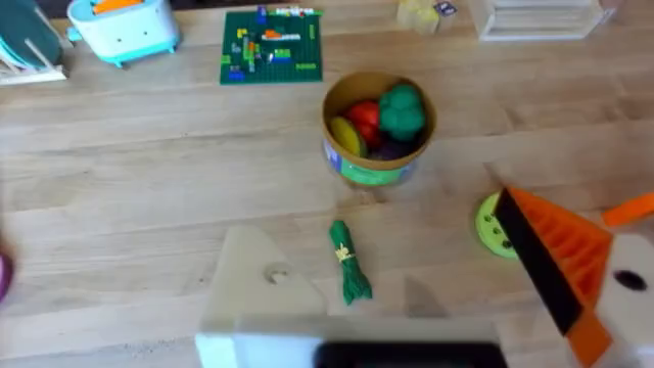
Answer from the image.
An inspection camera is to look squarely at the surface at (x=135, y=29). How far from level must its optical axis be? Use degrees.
Approximately 0°.
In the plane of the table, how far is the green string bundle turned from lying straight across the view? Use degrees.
Approximately 78°.
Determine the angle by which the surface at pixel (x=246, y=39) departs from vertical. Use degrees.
Approximately 86°.
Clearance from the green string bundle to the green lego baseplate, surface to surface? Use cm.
Approximately 26 centimetres.
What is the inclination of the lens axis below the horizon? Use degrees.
Approximately 63°.
